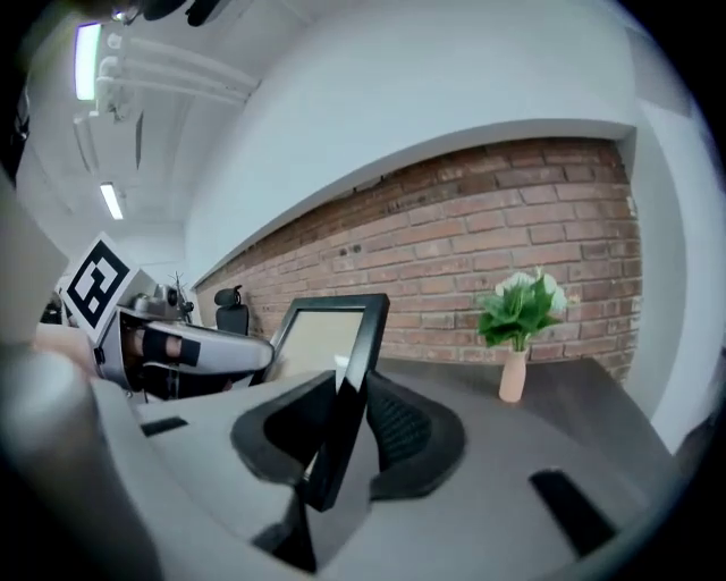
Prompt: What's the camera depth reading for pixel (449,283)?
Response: 51.7cm

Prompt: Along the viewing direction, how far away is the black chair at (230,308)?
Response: 125.3cm

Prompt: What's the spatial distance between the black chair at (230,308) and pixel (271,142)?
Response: 123.8cm

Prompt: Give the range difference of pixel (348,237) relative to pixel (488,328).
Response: 43.1cm

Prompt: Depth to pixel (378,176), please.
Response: 53.7cm

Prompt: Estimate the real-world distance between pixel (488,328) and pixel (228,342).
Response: 38.9cm

